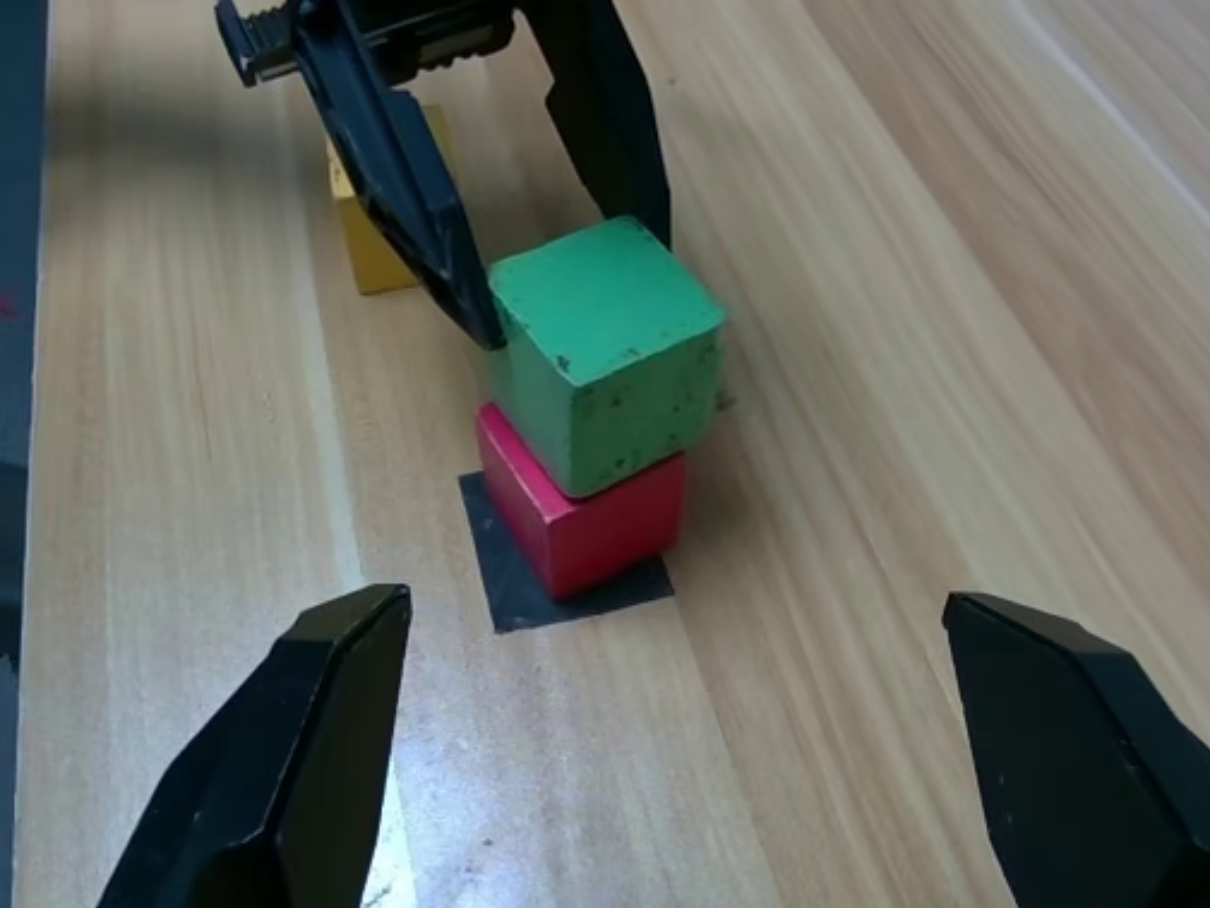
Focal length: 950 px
Operator: If the arm drove the camera straight at either of the yellow block seen at (375, 275) or the green block seen at (603, 366) at the same speed, which would leave less time to stop before impact?
Robot: the green block
Operator: Which way do you tap the yellow block seen at (375, 275), left or right in this view, to close the gap between it and the green block seen at (603, 366)?
Robot: right
Operator: Would the yellow block seen at (375, 275) have to move leftward in the image to sit directly above or below the red block seen at (577, 541)?
Robot: no
Operator: If this scene were split into depth-ordered layers for compositing, would the layer for the green block seen at (603, 366) sit above the layer for the yellow block seen at (375, 275)?
Robot: yes
